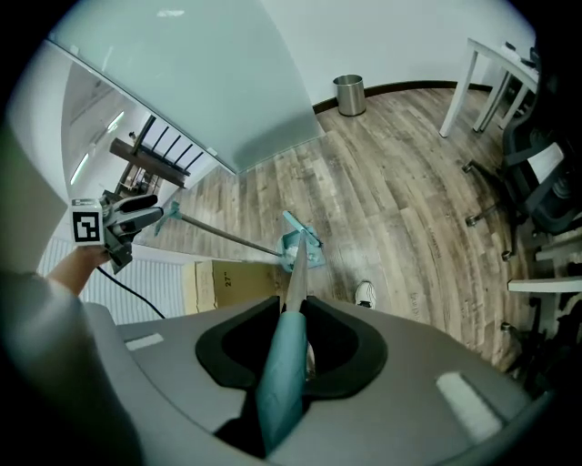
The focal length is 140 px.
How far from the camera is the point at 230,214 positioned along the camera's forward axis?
1.15 m

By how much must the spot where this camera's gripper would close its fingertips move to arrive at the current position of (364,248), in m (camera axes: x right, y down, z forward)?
(0.380, 0.047, 0.579)

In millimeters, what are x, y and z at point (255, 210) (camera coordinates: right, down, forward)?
(-309, -153, 1043)

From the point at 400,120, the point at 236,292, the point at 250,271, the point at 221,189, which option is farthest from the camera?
the point at 221,189

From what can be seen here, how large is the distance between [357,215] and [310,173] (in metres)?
0.45

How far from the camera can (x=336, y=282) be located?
69.8cm

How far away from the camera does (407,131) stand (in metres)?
0.70

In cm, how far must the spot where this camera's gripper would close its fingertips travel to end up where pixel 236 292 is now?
53.6

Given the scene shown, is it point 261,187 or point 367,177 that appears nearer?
point 367,177

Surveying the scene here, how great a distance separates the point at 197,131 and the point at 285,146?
2.309 ft

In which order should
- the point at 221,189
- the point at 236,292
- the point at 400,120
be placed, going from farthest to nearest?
1. the point at 221,189
2. the point at 400,120
3. the point at 236,292

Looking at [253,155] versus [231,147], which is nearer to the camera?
[231,147]

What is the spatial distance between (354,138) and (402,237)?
0.77 m

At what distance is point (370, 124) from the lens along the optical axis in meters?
0.83

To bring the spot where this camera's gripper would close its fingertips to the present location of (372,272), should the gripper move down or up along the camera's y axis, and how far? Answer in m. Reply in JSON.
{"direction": "down", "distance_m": 0.167}

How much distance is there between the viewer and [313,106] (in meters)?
0.99

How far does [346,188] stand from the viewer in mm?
801

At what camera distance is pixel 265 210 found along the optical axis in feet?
3.28

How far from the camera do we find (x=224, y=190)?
128.2cm

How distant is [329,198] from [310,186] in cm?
16.9

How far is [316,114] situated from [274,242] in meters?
1.24

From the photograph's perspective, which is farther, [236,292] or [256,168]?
[256,168]

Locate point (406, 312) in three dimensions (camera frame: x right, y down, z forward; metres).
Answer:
(0.570, 0.419, 0.516)

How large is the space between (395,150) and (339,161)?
0.40 m

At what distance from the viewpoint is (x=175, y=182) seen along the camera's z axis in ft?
5.16

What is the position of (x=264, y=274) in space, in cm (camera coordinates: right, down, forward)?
(-17.4, 25.4, 75.7)

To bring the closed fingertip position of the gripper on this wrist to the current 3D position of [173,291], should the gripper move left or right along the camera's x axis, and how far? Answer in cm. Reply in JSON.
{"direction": "left", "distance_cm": 56.6}
